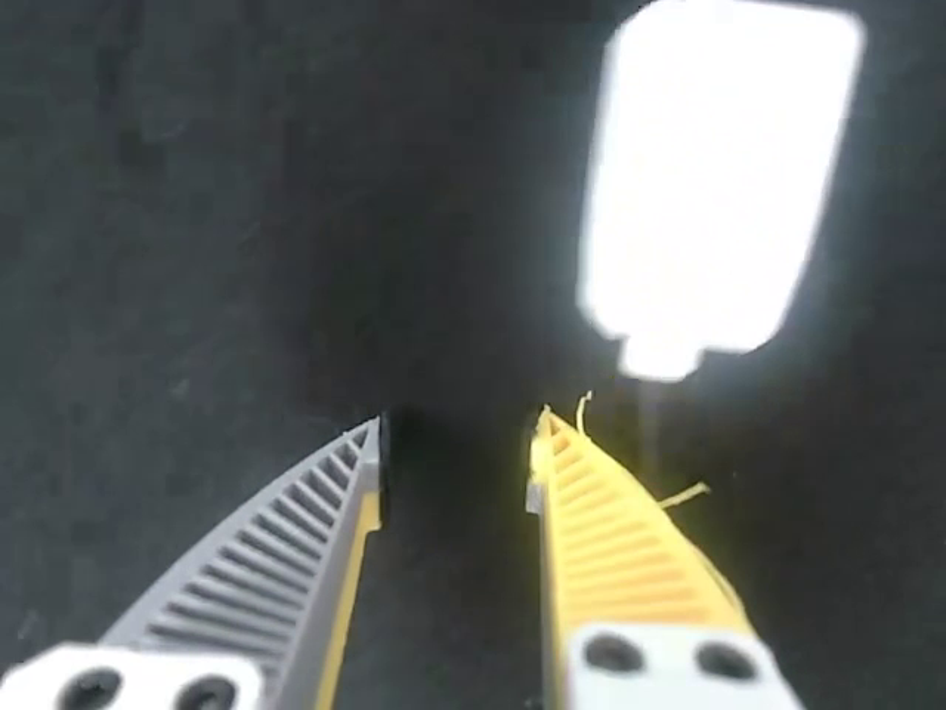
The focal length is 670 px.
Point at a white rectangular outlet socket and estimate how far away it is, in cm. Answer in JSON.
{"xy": [717, 178], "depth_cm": 12.0}
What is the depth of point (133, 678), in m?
0.07
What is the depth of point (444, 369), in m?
0.12
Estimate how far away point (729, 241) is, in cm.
12.2
